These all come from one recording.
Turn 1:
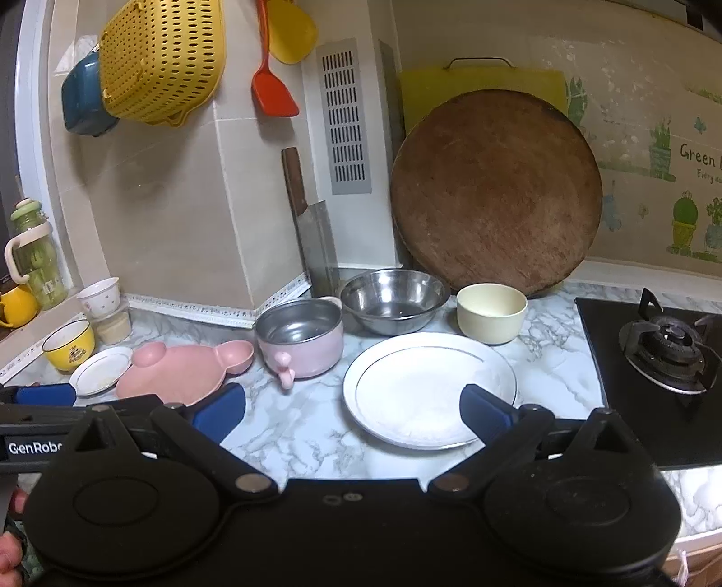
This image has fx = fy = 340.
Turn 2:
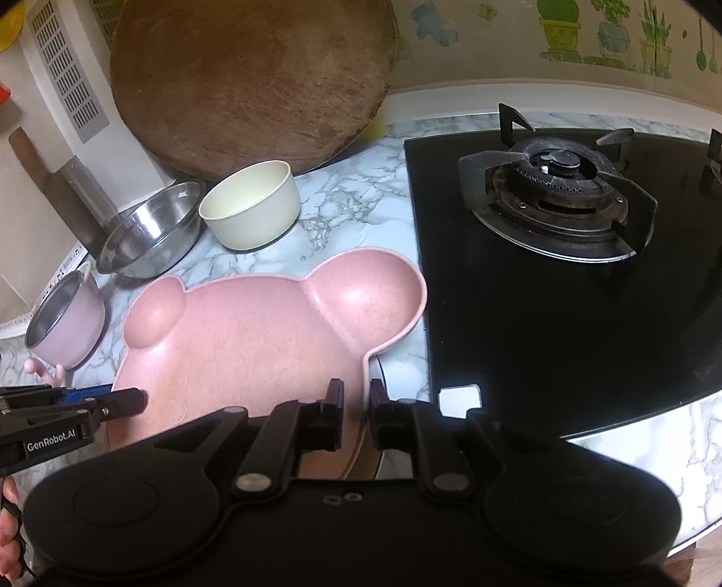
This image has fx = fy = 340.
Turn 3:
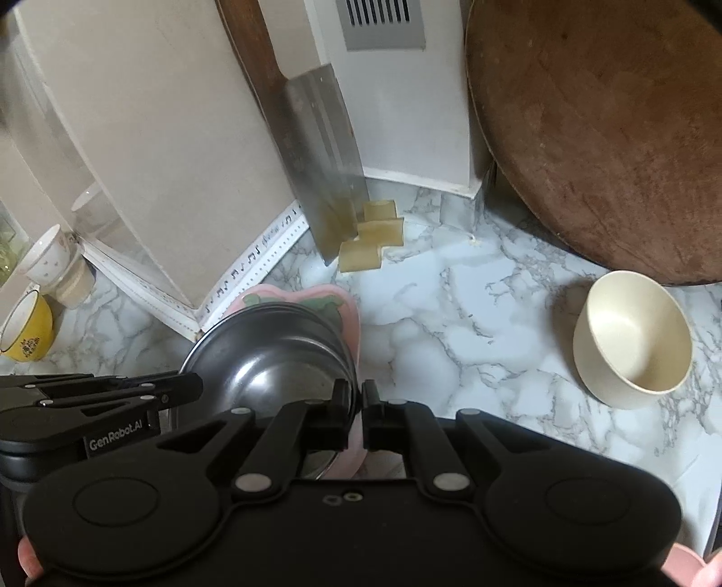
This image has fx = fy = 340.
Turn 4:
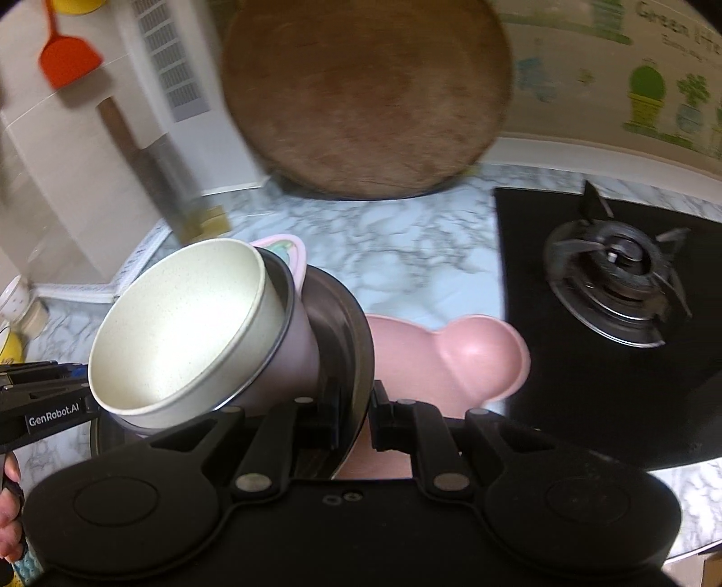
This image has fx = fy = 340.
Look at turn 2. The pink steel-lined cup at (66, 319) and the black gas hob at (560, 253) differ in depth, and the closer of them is the black gas hob.
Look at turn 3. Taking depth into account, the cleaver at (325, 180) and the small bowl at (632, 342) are 33.8 centimeters apart.
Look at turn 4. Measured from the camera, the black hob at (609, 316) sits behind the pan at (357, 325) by 12.4 centimeters.
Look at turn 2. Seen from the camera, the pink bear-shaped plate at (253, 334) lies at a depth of 21.2 centimeters.
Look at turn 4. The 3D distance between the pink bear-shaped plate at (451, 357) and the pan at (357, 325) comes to 13.3 centimeters.
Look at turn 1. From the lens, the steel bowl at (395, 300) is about 59.8 centimeters away.
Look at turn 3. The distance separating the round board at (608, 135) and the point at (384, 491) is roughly 29.1 centimeters.
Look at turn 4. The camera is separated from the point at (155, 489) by 4.8 centimeters.
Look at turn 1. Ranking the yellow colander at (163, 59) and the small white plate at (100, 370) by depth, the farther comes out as the small white plate.
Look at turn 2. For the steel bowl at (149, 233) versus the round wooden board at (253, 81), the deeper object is the steel bowl.
